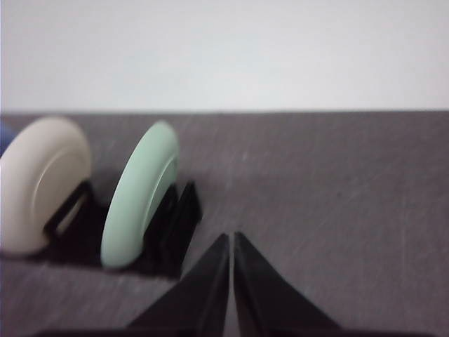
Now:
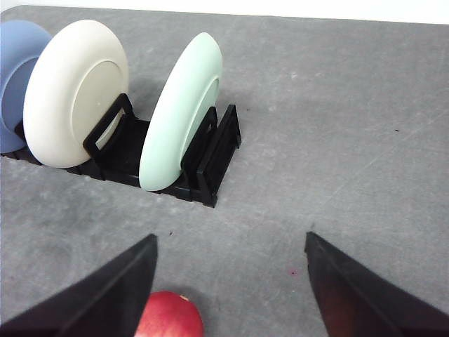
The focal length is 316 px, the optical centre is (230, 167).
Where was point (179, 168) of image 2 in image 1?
[142, 243]
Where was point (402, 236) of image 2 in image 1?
[359, 289]
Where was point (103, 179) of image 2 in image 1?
[62, 265]
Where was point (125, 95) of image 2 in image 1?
[87, 182]
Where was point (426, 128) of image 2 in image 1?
[363, 191]
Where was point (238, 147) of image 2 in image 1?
[199, 221]
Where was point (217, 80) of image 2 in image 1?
[175, 160]
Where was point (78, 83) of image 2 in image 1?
[43, 169]
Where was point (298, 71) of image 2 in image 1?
[248, 153]
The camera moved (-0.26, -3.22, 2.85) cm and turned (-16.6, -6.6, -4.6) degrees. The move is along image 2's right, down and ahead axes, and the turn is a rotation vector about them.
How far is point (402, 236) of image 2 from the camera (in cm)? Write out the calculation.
Match in image 1: (359, 289)
Lens distortion: small
Corrected for the turn = (359, 289) rotated by (16.6, 6.6, 4.6) degrees = (386, 206)
Disparity in y = 206 - 236 = -30 px
Pixels from centre = 206 - 167 = 39 px
Depth = (focal length * move down - pixels from centre * move ahead) / disparity = (316 * (-3.22) - 39 * 2.85) / (-30) = (-1017.52 - 111.15) / (-30) = -1128.67 / (-30) = 37.6 cm
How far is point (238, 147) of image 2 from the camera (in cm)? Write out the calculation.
Match in image 1: (199, 221)
Lens distortion: small
Corrected for the turn = (199, 221) rotated by (16.6, 6.6, 4.6) degrees = (235, 128)
Disparity in y = 128 - 147 = -19 px
Pixels from centre = 128 - 167 = -39 px
Depth = (focal length * move down - pixels from centre * move ahead) / disparity = (316 * (-3.22) - (-39) * 2.85) / (-19) = (-1017.52 - (-111.15)) / (-19) = -906.37 / (-19) = 47.7 cm
